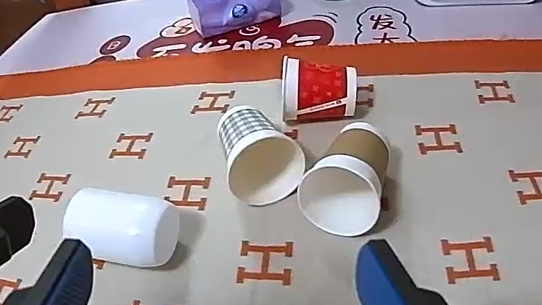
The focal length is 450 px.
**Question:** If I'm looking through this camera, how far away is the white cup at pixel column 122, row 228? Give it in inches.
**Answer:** 14.3 in.

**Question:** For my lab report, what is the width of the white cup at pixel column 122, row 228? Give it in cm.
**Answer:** 6.1 cm.

